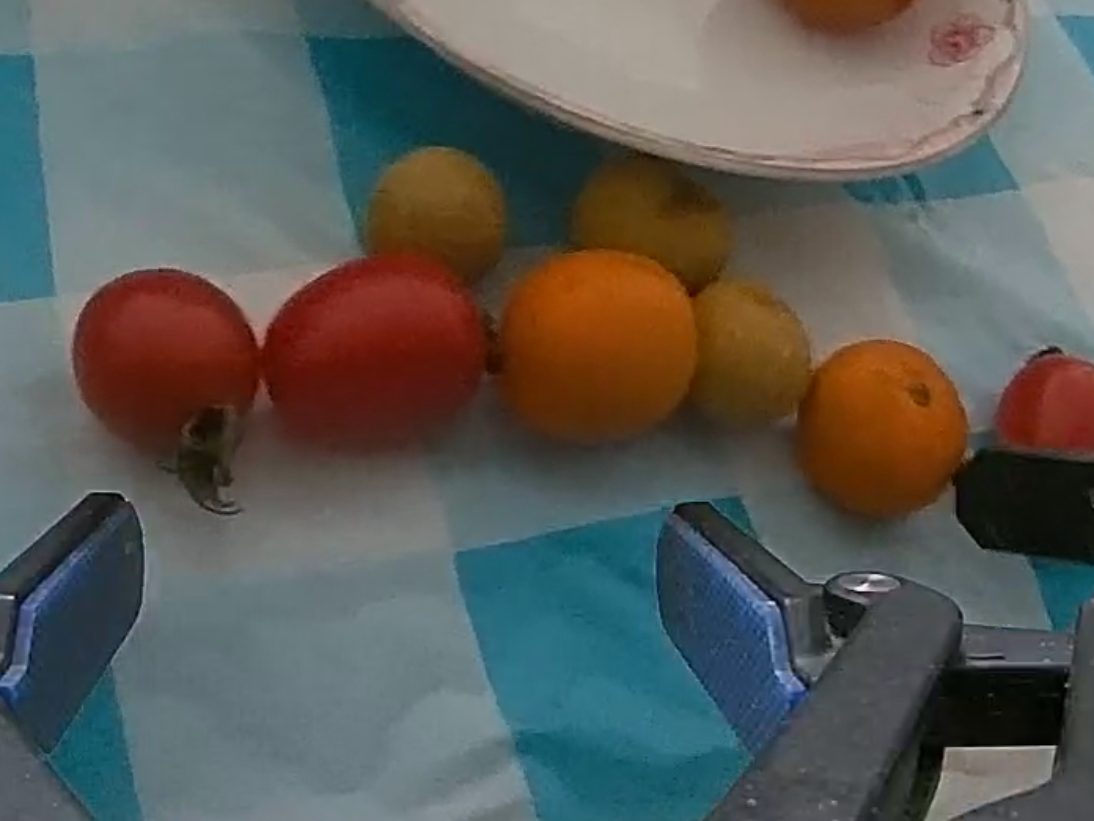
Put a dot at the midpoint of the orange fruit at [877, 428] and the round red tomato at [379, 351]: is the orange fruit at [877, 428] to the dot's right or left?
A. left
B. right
B. right

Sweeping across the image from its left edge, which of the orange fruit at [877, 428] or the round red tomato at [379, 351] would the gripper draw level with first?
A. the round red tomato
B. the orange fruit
A. the round red tomato

